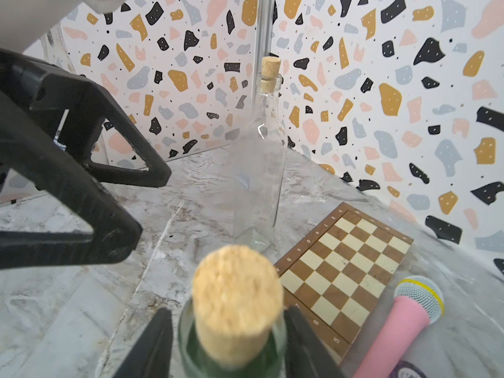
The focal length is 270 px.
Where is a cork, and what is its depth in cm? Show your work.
Location: (235, 321)
Opposite edges: (192, 284), (272, 325)
Span in the image = sqrt((272 - 192)^2 + (325 - 284)^2) = 90 px
Real span: about 2.2 cm
Distance = focal length * real span / span in the image = 270 * 2.2 / 90 = 6.6 cm
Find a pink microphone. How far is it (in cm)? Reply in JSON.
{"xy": [419, 303], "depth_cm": 31.7}
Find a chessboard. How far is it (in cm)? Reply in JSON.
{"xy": [337, 268], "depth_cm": 36.9}
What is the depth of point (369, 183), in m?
0.59
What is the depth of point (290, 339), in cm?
8.3
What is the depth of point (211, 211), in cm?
50.9
